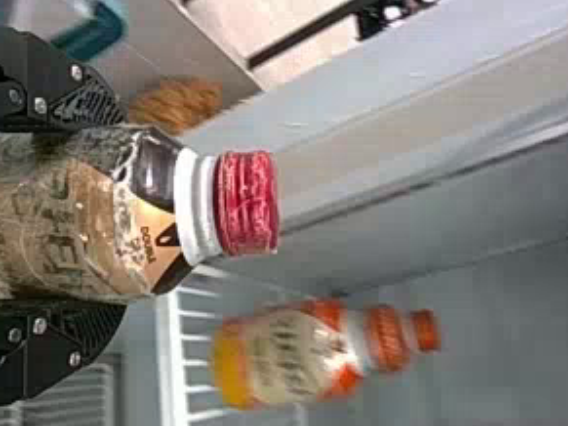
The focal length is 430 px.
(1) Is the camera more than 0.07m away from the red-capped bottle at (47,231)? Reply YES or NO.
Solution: YES.
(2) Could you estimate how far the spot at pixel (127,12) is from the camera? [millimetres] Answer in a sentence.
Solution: The spot at pixel (127,12) lies at roughly 983mm from the camera.
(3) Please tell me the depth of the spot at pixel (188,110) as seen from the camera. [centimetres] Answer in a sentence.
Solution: In camera coordinates, the spot at pixel (188,110) has a depth of 117.9cm.
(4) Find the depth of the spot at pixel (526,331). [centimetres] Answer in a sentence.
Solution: In this image, the depth of the spot at pixel (526,331) is roughly 47.9cm.
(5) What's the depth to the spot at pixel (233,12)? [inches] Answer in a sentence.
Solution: The depth of the spot at pixel (233,12) is 50.2in.
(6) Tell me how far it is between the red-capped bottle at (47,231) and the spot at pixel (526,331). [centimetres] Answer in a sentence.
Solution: In the real scene, the red-capped bottle at (47,231) and the spot at pixel (526,331) are separated by 50.6cm, point to point.
